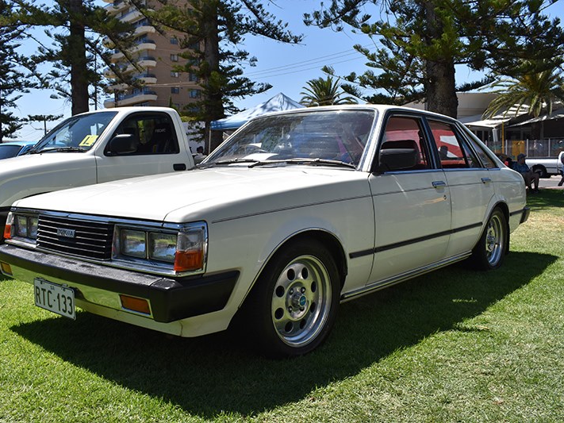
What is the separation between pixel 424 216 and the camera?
3946 mm

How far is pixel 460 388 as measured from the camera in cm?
275

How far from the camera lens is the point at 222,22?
17732 mm

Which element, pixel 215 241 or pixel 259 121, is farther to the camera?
pixel 259 121

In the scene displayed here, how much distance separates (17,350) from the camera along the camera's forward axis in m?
3.24

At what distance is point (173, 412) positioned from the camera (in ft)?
8.17

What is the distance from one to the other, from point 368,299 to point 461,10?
11.1m

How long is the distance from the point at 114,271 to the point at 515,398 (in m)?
2.09

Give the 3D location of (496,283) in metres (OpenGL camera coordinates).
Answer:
(1.92, -0.65, -4.82)

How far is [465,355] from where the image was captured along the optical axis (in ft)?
10.4

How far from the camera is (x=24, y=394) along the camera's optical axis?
2666 millimetres

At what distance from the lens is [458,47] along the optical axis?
43.9 feet

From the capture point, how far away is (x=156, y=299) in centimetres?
247

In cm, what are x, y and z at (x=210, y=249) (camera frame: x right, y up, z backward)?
(-34, -18, -257)

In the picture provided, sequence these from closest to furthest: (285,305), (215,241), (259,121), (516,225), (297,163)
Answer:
(215,241) < (285,305) < (297,163) < (259,121) < (516,225)

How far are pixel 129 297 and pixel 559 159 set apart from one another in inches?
1034

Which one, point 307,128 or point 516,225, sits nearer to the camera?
point 307,128

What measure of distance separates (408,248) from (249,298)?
1.47 m

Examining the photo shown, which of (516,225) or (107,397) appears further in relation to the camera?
(516,225)

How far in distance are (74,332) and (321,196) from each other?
1918 millimetres

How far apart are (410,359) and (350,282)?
0.61 m

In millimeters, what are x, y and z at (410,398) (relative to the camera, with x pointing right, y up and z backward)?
(632, -921, -2633)

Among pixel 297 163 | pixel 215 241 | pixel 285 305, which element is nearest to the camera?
pixel 215 241
